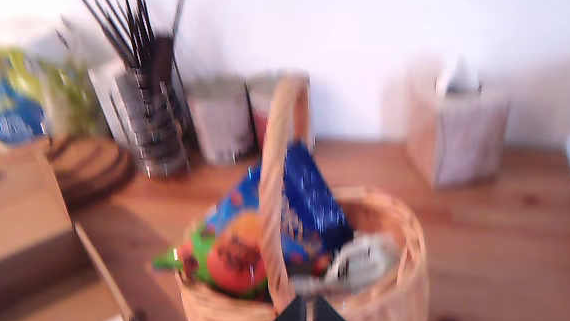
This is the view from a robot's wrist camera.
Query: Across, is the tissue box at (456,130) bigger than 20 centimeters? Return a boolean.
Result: False
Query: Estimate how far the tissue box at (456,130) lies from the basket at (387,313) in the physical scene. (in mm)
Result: 345 millimeters
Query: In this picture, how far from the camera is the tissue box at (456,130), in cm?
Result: 59 centimeters
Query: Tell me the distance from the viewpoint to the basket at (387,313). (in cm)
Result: 33 centimeters
